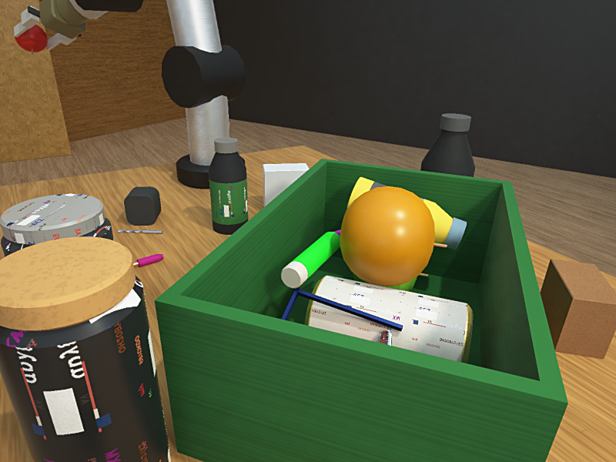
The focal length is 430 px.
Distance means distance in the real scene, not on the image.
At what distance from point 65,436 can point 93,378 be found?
35mm

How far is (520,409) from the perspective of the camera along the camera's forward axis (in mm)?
185

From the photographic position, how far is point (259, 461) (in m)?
0.26

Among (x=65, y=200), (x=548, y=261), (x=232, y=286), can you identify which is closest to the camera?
(x=232, y=286)

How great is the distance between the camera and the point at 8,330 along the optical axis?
0.18 m

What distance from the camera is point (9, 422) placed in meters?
0.30

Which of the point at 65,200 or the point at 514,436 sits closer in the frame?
the point at 514,436

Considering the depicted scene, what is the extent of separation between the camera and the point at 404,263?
32.7 cm

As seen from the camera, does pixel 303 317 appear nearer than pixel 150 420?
No

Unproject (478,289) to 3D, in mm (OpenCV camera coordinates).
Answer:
(185, 63, 468)

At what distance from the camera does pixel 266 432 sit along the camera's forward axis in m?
0.25

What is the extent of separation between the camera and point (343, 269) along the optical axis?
1.637ft

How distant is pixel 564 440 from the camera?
0.988 ft

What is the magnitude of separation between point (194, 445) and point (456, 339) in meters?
0.19

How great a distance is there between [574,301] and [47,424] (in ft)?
1.25

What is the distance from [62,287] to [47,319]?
14 millimetres

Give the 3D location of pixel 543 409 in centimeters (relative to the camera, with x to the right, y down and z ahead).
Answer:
(9.9, 7.5, 18.1)
